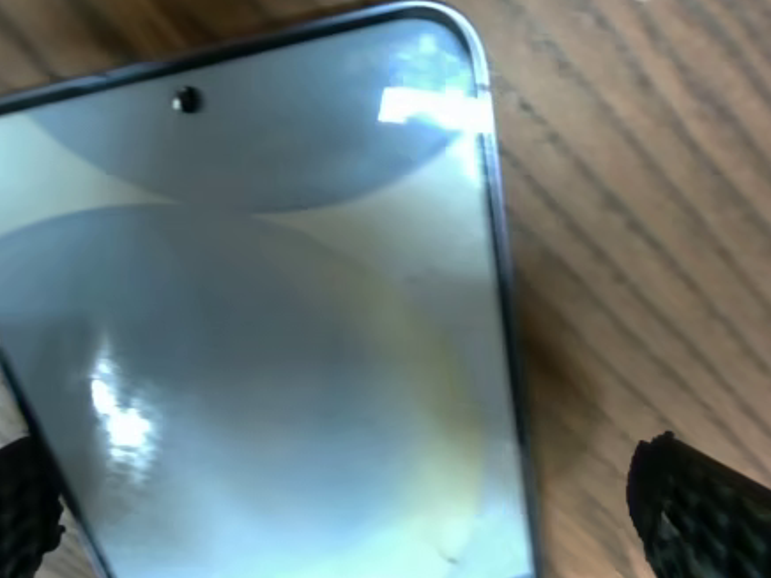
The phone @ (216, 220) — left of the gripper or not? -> Yep.
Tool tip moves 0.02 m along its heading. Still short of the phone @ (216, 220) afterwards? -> Nope.
